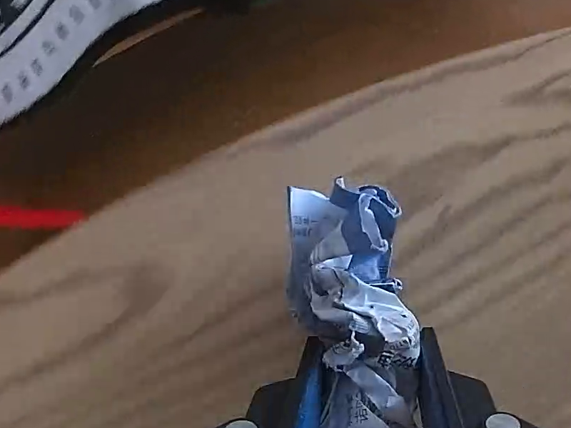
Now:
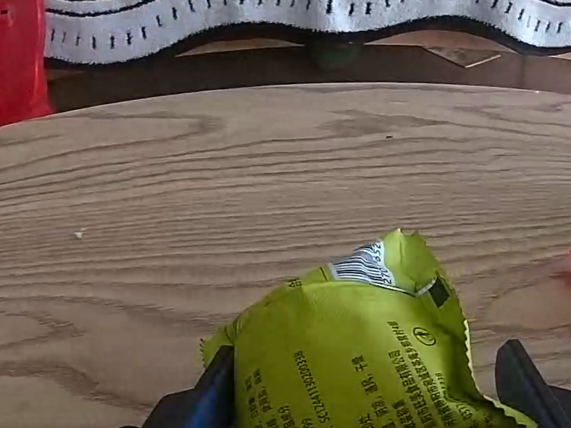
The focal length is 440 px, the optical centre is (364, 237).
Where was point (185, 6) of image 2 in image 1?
[68, 19]
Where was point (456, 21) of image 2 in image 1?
out of view
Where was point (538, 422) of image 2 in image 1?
on the gripper
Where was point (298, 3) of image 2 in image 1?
out of view
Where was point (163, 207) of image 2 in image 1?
out of view
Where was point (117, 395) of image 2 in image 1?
out of view
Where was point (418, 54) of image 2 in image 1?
out of view
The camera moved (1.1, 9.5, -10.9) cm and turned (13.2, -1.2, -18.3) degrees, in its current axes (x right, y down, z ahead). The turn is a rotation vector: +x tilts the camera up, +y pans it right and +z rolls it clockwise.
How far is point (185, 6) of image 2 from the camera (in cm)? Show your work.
Match in image 1: (68, 19)
Lens distortion: too large to triangulate
Depth: about 62.2 cm
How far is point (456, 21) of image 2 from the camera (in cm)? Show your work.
Match in image 1: out of view, so can't triangulate
Depth: about 73.7 cm
